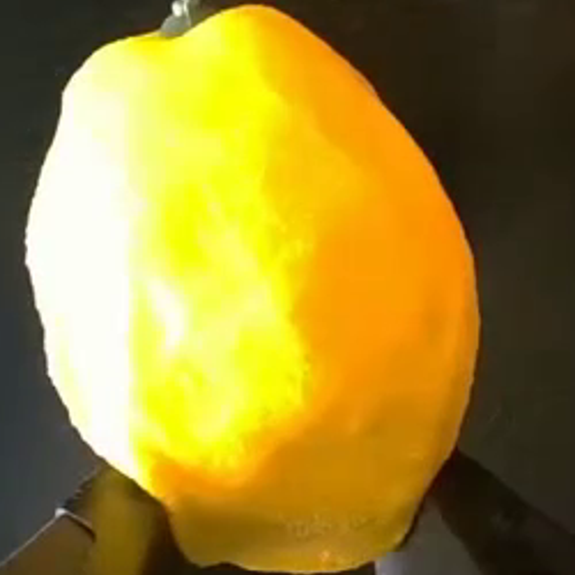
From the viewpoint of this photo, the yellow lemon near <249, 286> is 72 mm away.
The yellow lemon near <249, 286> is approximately 48 mm in width.
